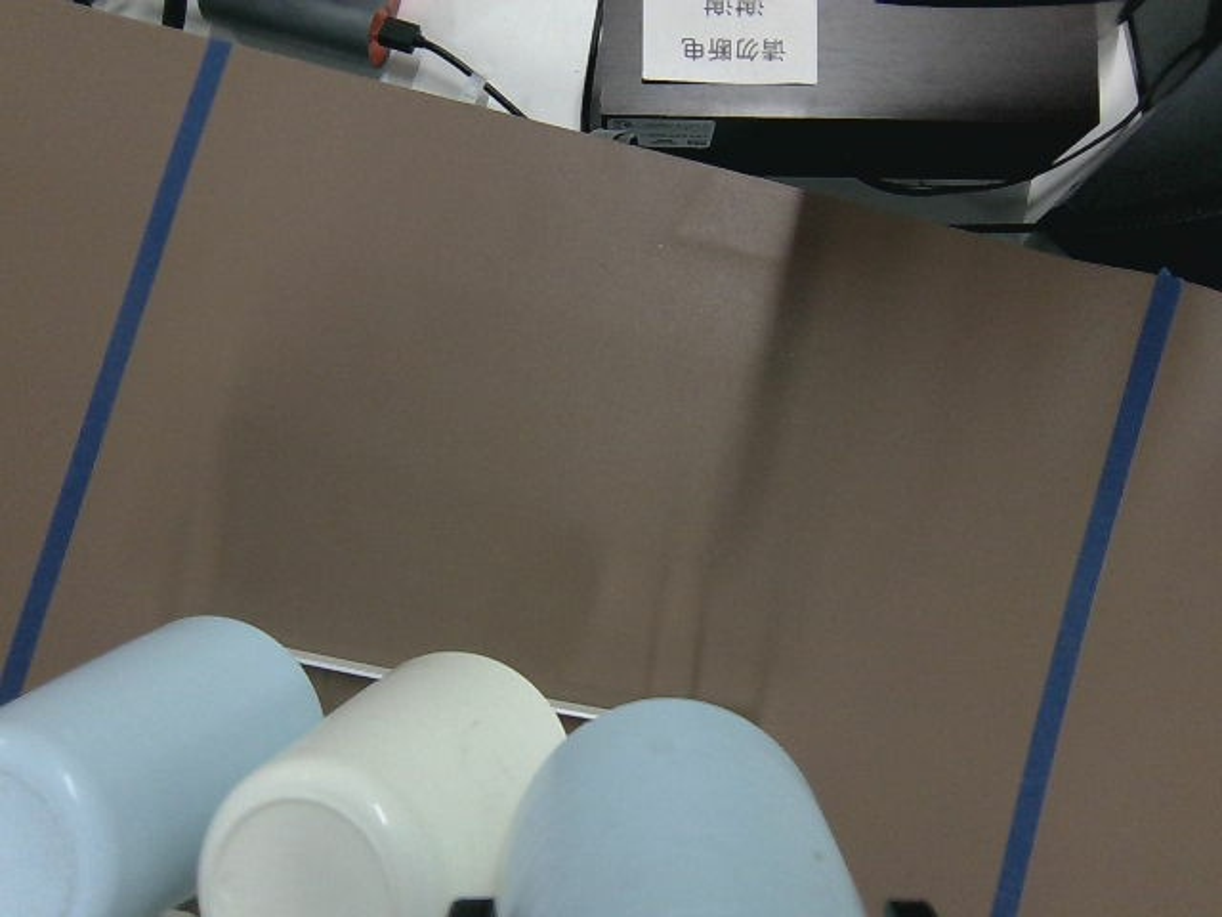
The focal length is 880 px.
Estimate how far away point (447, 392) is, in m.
0.358
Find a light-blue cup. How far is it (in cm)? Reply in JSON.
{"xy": [669, 810], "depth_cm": 15.1}
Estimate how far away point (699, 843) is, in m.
0.143
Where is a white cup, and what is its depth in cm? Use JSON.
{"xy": [379, 816], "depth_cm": 18.8}
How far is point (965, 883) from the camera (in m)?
0.342
